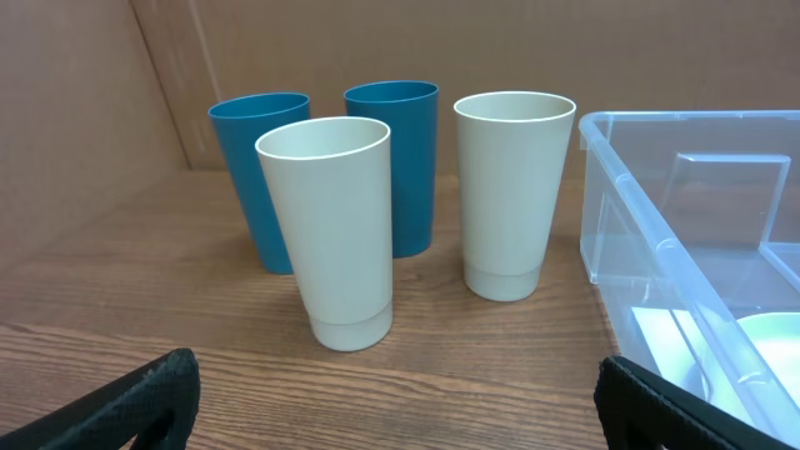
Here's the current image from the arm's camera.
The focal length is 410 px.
| up-down alignment to the blue cup @ (388, 108), tool frame | 1.0 cm up. |
| sideways alignment to the blue cup @ (388, 108) | 1.2 cm left. |
| the container @ (690, 229) left/right of gripper | Right. |
| forward fingertip travel left to the container @ (690, 229) | 29.1 cm. |
| forward reach from the gripper tips to the blue cup @ (388, 108) | 28.6 cm. |
